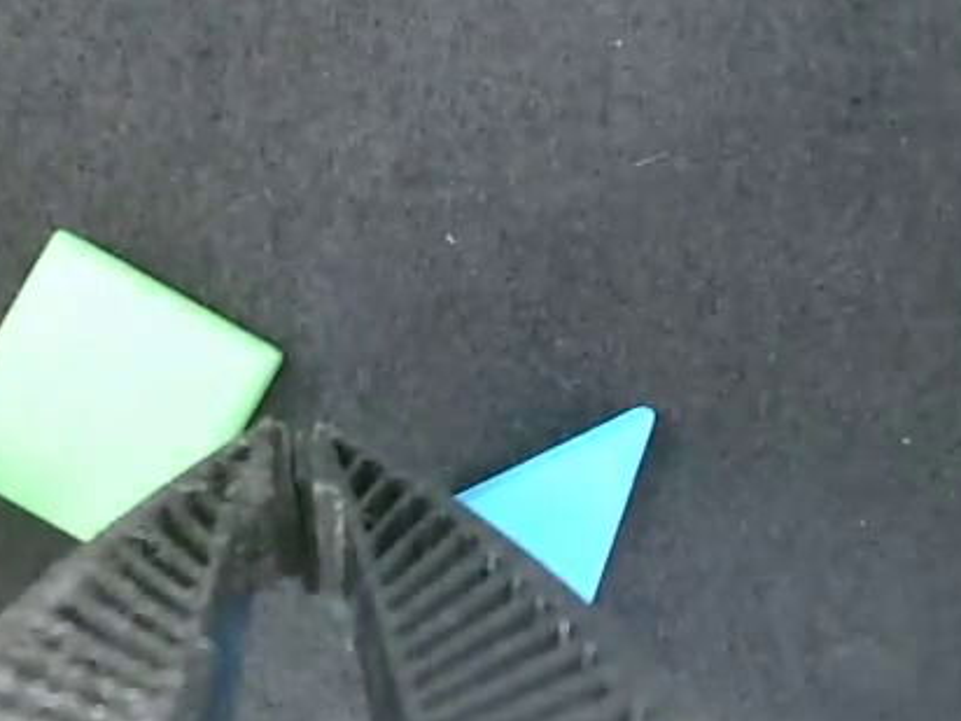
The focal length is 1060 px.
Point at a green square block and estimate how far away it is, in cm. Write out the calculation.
Pixel: (110, 381)
Edge pixels: (42, 519), (171, 289)
Size in the image = √((171 − 42)² + (519 − 289)²) = 264 px
Actual size ≈ 3.5 cm
Depth = focal length × actual size / size in the image = 1060 × 3.5 / 264 = 14.1 cm
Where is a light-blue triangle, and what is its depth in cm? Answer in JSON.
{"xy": [563, 502], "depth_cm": 14.2}
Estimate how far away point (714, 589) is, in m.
0.150
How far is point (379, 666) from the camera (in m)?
0.095
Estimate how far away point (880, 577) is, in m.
0.149
